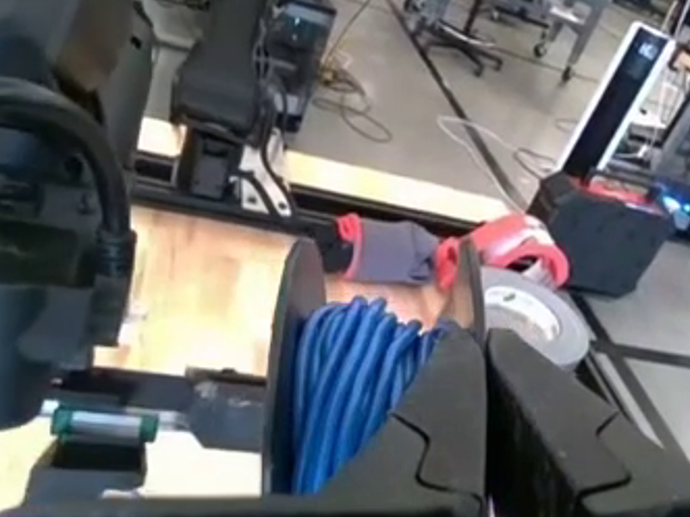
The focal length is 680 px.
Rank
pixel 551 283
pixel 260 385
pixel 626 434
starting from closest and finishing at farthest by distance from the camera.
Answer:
pixel 626 434, pixel 260 385, pixel 551 283

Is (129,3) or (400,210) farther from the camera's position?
(400,210)

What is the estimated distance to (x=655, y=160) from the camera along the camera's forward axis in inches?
132.09

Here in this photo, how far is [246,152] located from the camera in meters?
0.65

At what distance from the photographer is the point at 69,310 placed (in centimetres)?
15.0

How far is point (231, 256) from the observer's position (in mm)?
629

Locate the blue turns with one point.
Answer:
[381, 366]

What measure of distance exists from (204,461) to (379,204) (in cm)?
39.6

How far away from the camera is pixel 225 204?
2.187 feet

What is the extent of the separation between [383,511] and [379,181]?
838 mm

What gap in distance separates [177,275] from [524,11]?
15.777ft

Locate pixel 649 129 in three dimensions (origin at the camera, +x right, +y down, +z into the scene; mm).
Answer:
(1697, -719, 3555)

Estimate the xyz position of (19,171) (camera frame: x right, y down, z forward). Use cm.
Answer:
(-9.0, -2.4, 19.6)

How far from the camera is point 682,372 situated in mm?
2238

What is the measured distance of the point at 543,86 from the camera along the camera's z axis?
181.73 inches

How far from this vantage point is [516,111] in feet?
13.13

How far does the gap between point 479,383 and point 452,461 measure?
1.9 cm

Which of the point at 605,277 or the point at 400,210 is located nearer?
the point at 400,210
